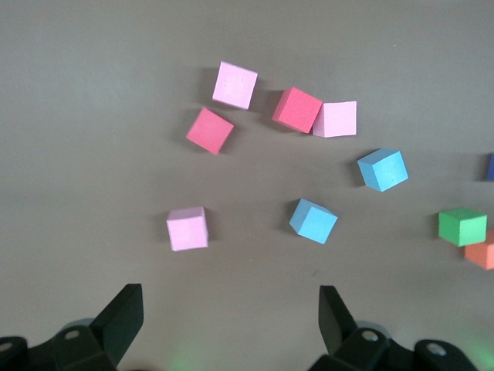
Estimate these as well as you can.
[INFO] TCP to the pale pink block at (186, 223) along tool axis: 37 centimetres
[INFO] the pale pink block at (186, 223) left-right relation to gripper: left
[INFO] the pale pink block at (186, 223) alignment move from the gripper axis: left: 10 centimetres, down: 3 centimetres
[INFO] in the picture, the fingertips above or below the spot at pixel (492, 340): above
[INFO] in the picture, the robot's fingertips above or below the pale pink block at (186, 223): below
